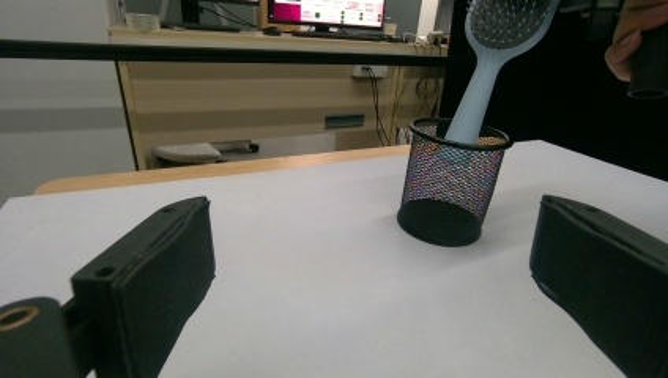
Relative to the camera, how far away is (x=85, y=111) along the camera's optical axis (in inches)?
45.09

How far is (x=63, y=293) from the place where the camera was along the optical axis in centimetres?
22.6

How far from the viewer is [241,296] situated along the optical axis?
237 mm

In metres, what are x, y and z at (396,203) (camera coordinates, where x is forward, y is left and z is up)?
(0.381, -0.069, -0.016)

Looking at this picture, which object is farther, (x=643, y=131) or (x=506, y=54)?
(x=643, y=131)

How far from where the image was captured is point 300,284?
0.253m

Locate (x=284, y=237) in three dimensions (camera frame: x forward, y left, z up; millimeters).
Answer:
(308, 45, -43)

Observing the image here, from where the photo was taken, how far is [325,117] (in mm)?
1588

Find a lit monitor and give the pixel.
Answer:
(328, 10)

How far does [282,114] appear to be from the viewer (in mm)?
1500

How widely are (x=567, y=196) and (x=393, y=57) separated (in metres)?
0.986

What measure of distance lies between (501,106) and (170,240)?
135.4 centimetres

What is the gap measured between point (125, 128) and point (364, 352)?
1314mm

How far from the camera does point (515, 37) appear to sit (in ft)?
0.983

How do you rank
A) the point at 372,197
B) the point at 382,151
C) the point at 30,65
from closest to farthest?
the point at 372,197 < the point at 382,151 < the point at 30,65

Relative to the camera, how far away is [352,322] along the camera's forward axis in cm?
22.3

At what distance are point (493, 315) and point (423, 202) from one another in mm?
109
